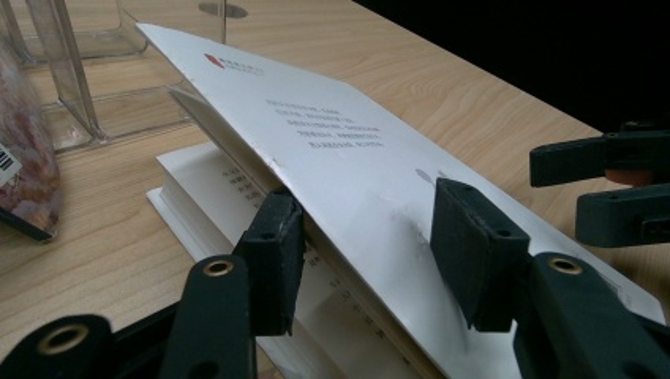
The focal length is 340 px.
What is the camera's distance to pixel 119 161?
19.1 centimetres

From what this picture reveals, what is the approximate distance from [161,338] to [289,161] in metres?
0.052

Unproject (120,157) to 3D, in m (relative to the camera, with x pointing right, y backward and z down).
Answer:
(-0.122, -0.194, -0.019)

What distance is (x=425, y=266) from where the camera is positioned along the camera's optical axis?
3.66 inches

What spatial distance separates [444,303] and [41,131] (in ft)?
0.672

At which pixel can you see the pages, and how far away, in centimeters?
(229,196), 14.3 centimeters

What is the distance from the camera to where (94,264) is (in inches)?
5.73

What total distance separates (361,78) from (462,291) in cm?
30.5

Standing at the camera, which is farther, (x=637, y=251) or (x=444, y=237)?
(x=637, y=251)

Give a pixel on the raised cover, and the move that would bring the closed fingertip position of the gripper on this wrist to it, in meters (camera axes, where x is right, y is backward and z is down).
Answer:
(340, 149), offset (-0.008, -0.019, -0.022)

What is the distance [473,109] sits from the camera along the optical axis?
0.361 metres

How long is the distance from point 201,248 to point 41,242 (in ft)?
0.217

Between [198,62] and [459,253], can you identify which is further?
[198,62]

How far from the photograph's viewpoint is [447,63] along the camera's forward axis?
449mm

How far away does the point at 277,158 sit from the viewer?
94 millimetres

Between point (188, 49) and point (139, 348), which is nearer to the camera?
point (139, 348)

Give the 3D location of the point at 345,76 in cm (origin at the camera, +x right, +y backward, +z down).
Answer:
(1.1, -34.5, -11.5)

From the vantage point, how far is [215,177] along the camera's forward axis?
151 mm

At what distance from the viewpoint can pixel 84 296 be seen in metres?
0.136
